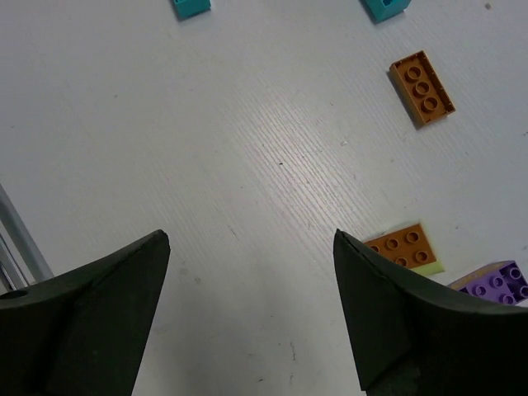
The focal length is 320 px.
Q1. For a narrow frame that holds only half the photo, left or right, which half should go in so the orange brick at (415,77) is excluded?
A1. left

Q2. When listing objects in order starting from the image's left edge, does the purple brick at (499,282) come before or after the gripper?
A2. after

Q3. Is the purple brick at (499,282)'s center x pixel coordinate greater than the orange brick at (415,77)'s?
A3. yes

